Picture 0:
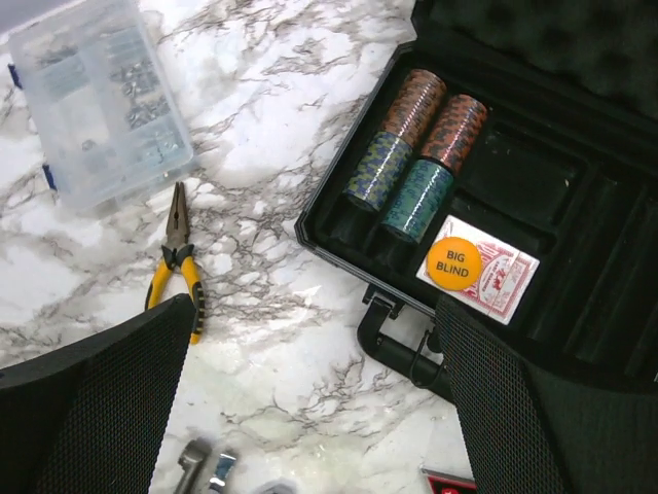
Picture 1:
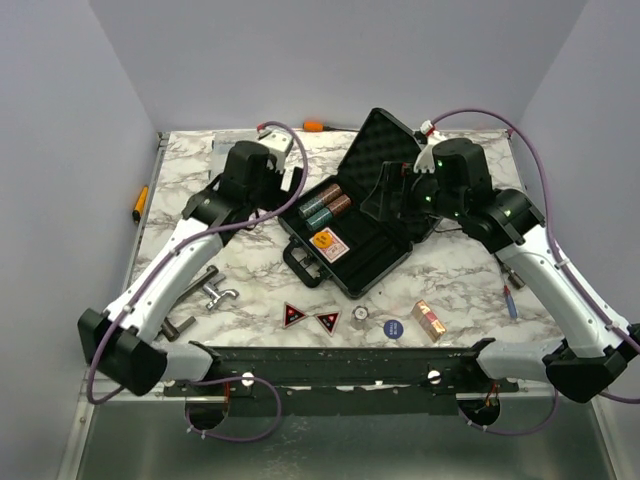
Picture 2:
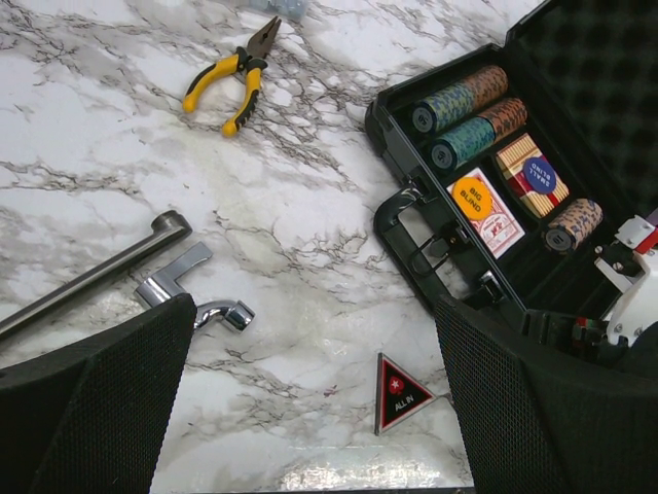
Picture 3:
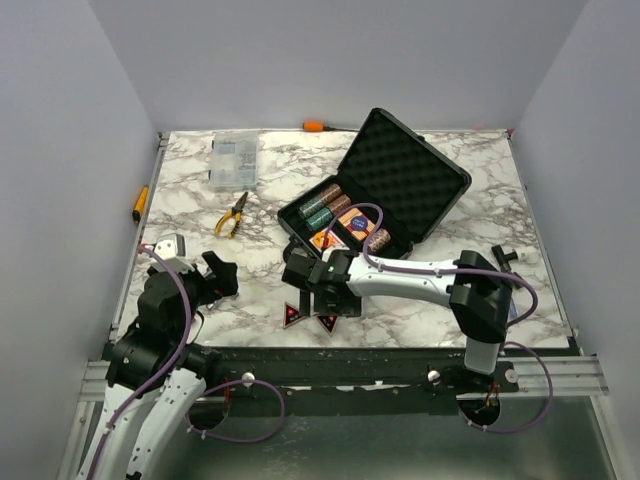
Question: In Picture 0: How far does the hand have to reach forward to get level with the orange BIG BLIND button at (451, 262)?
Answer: Approximately 14.2 cm.

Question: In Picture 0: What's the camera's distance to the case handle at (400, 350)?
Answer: Roughly 36.2 cm.

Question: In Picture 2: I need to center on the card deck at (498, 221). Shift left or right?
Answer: Right!

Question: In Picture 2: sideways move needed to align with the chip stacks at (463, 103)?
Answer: 15.1 cm right, roughly.

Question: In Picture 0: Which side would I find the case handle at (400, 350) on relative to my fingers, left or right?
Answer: I'd say right.

